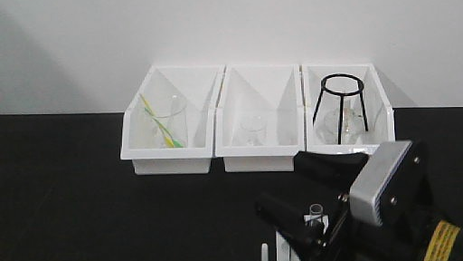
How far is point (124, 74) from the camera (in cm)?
95.5
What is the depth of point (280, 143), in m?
0.888
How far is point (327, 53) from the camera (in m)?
0.942
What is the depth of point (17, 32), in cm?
90.0
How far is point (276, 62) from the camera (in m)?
0.947
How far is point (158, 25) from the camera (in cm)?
90.4
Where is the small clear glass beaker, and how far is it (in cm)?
(256, 126), 92.0 cm
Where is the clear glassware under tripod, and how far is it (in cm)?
(325, 127), 91.9 cm
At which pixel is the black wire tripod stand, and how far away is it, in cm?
(343, 85), 95.7 cm
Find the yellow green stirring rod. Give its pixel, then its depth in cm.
(171, 140), 86.1 cm
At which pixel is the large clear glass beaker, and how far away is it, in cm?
(169, 116), 96.0 cm
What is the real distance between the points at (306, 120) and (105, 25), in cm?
46.3
